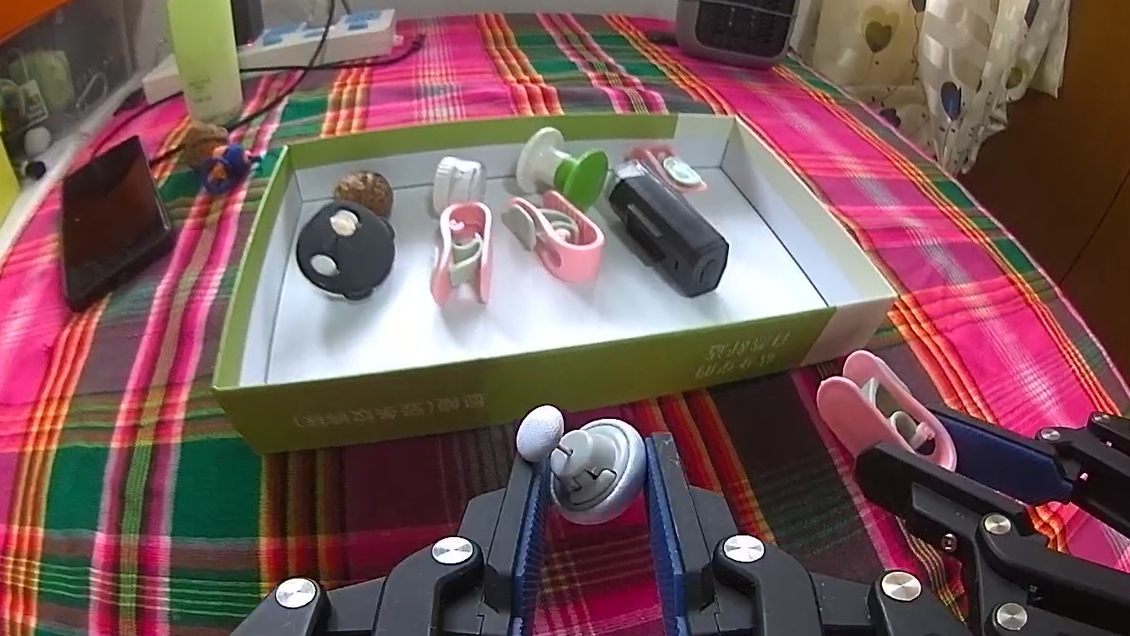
Which side of the clip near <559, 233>, left or right in the camera view, faces away from the green bottle near <197, 8>?
Answer:
right
If the green bottle near <197, 8> were nudged slightly leftward in the image, would it get farther sideways from the white ball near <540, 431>?
Answer:
yes
Which would a lidar pulse from the camera bounce back from later: the white ball or the green bottle near <197, 8>?
Answer:
the green bottle
Using a camera frame where z increases straight out from the lens, is the z value of the clip smaller than that of the white ball?
Answer:
no
Using top-left origin pixel coordinates, which of the clip or the white ball has the minimum vertical coordinate?
Answer:
the clip
